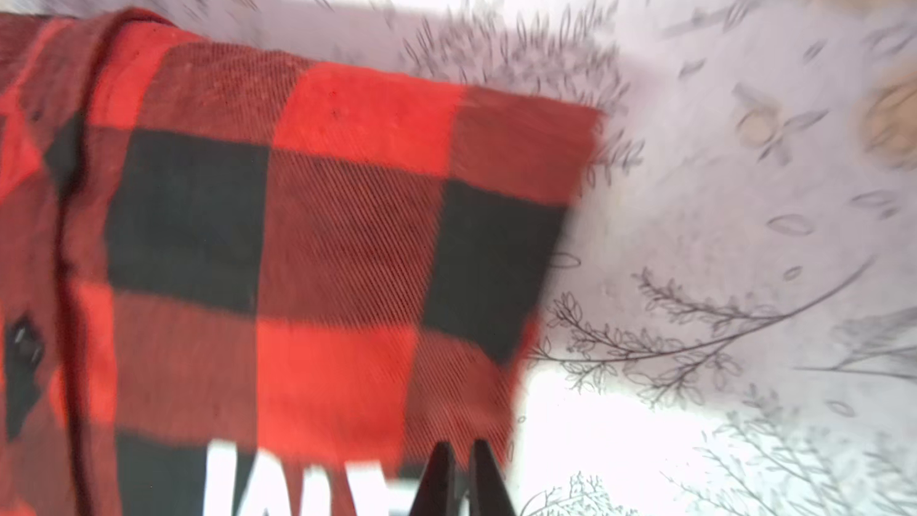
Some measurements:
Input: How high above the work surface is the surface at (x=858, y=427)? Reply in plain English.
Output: Measured up from the work surface, the surface at (x=858, y=427) is at 0.0 cm.
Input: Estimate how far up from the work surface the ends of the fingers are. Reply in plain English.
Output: To bring its tips level with the work surface, the hand must descend 4.1 cm.
